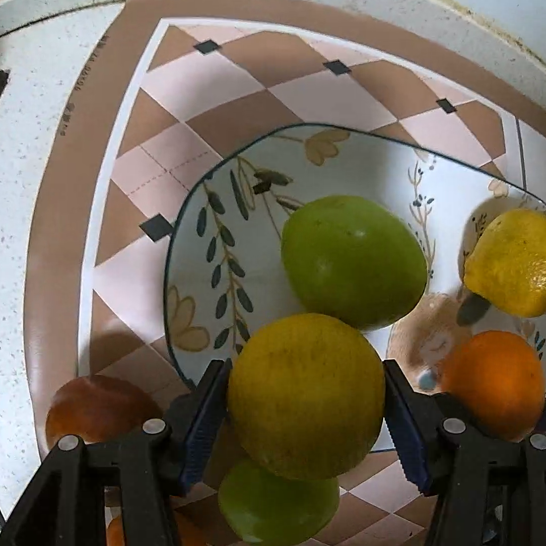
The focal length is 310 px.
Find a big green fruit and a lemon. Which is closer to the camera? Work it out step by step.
Big green fruit: at (353, 261), depth ≈ 10.4 cm
Lemon: at (519, 266), depth ≈ 12.7 cm
Depths: 10.4 < 12.7
Closer to the camera: big green fruit
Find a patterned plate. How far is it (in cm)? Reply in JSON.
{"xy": [227, 286], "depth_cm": 13.9}
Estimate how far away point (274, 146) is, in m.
0.129
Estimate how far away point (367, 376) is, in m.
0.094
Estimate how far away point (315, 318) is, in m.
0.106
